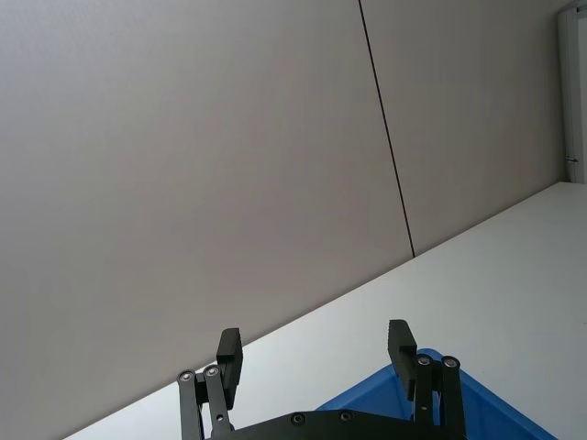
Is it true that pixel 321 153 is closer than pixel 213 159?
No

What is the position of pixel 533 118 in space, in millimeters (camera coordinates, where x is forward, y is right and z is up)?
(752, 500, 202)

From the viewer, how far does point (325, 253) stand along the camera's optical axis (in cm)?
61.8

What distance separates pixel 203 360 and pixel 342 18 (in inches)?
22.64

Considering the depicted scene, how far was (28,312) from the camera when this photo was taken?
46.0 cm

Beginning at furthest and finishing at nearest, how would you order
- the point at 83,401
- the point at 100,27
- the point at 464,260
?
1. the point at 464,260
2. the point at 83,401
3. the point at 100,27

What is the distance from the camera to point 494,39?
2.214 feet

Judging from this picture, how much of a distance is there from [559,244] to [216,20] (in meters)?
0.64

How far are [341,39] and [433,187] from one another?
317 millimetres

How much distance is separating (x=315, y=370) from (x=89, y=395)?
0.32m

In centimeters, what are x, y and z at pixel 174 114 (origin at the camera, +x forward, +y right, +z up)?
(48.8, -16.3, 13.6)

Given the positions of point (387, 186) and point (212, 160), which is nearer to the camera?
point (212, 160)

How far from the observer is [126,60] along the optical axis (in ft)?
1.49

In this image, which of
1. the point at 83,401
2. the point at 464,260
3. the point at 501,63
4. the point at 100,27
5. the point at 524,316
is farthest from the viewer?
the point at 501,63

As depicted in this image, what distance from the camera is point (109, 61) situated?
0.45 m

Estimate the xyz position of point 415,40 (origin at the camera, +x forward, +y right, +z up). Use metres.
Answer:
(0.612, 0.204, 0.297)

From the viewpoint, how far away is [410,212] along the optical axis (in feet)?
2.21

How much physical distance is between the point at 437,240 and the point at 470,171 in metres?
0.15

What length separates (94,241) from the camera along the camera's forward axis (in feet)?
1.56

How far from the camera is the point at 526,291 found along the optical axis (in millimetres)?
509

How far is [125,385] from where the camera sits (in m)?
0.52

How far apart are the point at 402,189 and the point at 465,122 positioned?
0.609 feet
